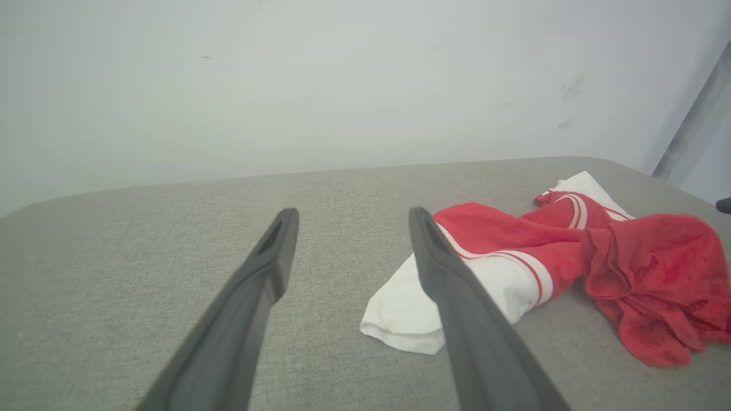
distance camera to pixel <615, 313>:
22.0 centimetres
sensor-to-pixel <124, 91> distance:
46.6 centimetres
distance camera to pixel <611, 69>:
68.7 centimetres
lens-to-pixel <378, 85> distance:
56.7 centimetres
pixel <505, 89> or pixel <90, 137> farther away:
pixel <505, 89>
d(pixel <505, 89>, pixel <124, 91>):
76.7 centimetres
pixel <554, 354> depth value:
19.9 centimetres
